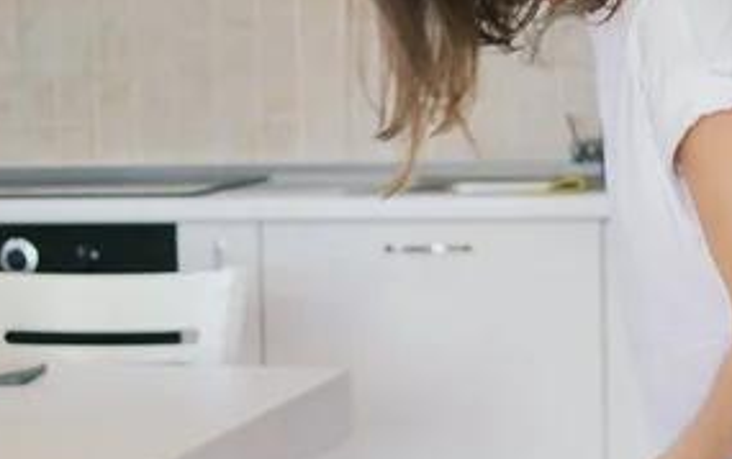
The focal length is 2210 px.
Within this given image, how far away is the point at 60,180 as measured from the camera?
14.3 ft

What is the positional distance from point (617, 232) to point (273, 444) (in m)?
0.79

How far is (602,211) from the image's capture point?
3546 mm

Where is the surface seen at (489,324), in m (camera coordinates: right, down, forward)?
(0.20, 0.16, 3.64)

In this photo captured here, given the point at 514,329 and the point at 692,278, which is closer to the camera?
the point at 692,278

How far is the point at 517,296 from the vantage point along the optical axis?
362cm

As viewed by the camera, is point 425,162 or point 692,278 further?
point 425,162

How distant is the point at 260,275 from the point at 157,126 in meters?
0.72

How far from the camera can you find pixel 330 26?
4.23 metres

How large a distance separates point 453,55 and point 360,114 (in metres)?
2.47

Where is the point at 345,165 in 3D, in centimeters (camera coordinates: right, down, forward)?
(-4, -12, 425)

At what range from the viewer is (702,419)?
1486 mm

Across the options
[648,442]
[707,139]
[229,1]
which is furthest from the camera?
[229,1]

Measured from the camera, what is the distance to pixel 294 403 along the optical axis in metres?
2.39

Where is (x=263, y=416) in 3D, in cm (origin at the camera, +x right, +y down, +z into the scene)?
(-11, 20, 231)

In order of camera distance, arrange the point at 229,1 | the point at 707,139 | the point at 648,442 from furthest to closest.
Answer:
1. the point at 229,1
2. the point at 648,442
3. the point at 707,139

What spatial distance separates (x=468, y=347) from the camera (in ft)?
12.0

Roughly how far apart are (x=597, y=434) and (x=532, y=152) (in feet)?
2.37

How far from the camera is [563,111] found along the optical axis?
13.5 ft

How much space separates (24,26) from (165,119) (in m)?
0.34

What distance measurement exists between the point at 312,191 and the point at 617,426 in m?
0.71

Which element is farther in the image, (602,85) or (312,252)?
(312,252)

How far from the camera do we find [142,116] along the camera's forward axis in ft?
14.3
